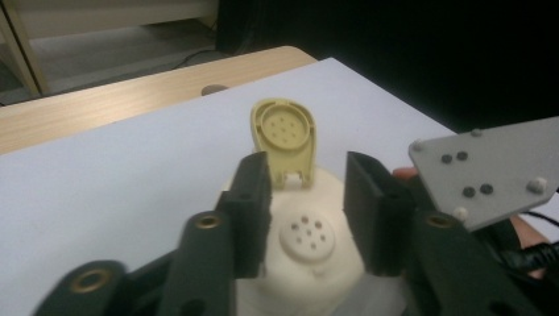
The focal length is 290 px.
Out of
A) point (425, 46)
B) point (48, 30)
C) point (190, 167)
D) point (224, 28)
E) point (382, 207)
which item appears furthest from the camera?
point (224, 28)

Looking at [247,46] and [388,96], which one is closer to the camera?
[388,96]

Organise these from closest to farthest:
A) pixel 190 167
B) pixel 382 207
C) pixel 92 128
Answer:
pixel 382 207 < pixel 190 167 < pixel 92 128

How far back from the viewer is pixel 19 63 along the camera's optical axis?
3.724 ft

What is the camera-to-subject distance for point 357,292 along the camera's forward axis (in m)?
0.232

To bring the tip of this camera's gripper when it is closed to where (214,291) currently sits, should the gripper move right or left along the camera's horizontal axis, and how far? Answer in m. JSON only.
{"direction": "left", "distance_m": 0.021}

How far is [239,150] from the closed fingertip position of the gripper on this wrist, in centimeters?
21.0

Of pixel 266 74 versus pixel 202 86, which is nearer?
pixel 202 86

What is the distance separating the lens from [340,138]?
37.2 cm

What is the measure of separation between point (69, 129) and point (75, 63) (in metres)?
1.526

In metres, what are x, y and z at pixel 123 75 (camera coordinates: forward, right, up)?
(1.515, -0.833, 0.441)

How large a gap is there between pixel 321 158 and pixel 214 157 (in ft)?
0.402

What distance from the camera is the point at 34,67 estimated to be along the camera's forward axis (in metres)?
1.180

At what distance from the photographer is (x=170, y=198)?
10.08 inches

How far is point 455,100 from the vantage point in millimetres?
599

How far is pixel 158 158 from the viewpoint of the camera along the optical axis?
0.283 m

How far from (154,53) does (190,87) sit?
5.096 ft

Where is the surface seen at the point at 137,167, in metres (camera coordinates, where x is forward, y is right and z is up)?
(0.270, -0.135, -0.009)

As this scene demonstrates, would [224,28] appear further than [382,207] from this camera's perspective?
Yes

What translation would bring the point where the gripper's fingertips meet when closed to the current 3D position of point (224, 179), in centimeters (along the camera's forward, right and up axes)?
(17.0, -6.4, -1.4)

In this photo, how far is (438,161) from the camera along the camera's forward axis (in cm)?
12.3

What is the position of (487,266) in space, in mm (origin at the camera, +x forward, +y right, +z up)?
(54, 39, -21)

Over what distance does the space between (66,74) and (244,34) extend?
911 millimetres

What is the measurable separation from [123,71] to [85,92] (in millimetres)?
1382

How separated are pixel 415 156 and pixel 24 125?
37.2 cm

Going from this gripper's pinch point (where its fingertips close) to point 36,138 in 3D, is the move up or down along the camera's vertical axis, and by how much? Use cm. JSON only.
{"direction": "up", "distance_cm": 2.7}

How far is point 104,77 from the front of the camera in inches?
57.83
